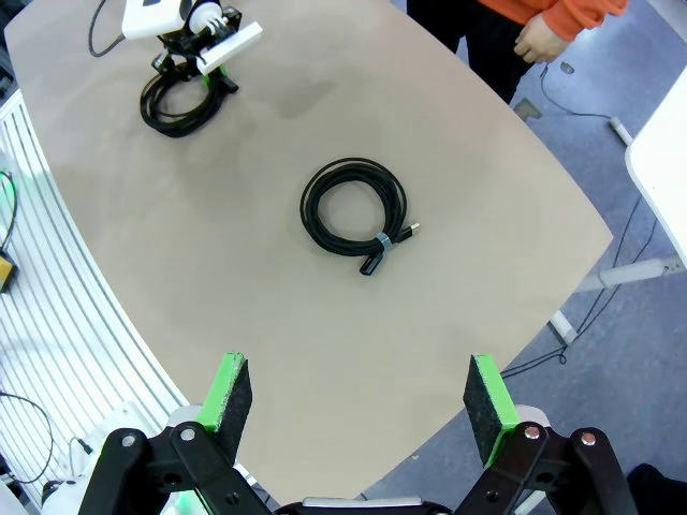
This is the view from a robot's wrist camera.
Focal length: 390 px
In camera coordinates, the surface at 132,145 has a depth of 19.0 inches.
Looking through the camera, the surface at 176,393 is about 22.5 inches away.
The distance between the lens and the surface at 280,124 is 19.5 inches.
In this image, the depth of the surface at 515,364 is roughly 53.0 inches.
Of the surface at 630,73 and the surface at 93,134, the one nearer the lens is the surface at 93,134.
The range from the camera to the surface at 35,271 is 23.4 inches.
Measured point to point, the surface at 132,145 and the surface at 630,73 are 94.5 inches apart.
